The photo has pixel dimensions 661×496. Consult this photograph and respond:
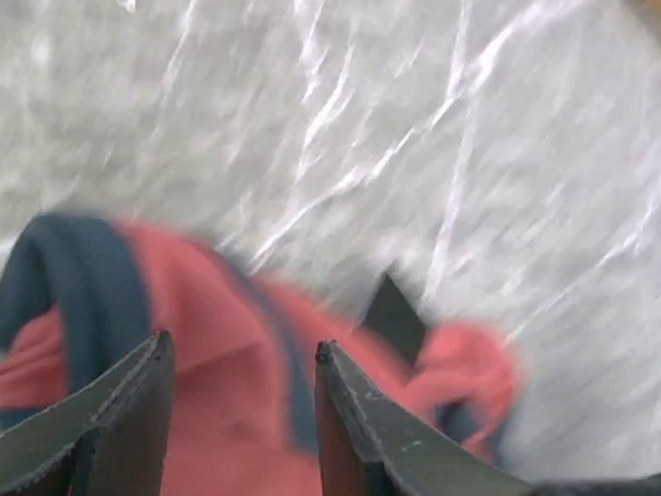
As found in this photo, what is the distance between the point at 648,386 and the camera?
530 millimetres

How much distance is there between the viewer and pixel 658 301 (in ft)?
1.79

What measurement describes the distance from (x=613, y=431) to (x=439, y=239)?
232mm

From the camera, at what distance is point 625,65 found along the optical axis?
0.52 meters

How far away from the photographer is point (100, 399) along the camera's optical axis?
99 millimetres

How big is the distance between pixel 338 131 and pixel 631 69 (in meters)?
0.31

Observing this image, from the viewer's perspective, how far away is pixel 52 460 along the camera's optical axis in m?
0.07

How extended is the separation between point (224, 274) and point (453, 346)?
0.17 meters

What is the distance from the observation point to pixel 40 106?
0.786 feet

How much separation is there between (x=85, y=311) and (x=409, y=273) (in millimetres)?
210

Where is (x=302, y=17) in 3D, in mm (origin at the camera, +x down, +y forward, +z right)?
(-112, 323, -14)

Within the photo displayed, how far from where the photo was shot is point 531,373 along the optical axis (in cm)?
43.1

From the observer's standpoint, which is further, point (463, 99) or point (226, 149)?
point (463, 99)

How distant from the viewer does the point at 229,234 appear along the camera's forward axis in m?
0.29

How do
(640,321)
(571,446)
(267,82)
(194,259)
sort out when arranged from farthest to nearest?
(640,321)
(571,446)
(267,82)
(194,259)

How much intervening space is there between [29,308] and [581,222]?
1.270ft

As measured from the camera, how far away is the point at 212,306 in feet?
0.68

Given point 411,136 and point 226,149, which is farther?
point 411,136

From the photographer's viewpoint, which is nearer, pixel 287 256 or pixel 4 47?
pixel 4 47

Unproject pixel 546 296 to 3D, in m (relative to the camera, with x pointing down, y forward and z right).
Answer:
(0.032, 0.445, 0.142)

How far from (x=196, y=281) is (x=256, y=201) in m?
0.10

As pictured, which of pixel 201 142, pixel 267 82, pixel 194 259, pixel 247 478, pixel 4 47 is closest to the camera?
pixel 194 259

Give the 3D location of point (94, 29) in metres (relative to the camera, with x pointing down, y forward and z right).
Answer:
(-0.087, 0.255, -0.094)
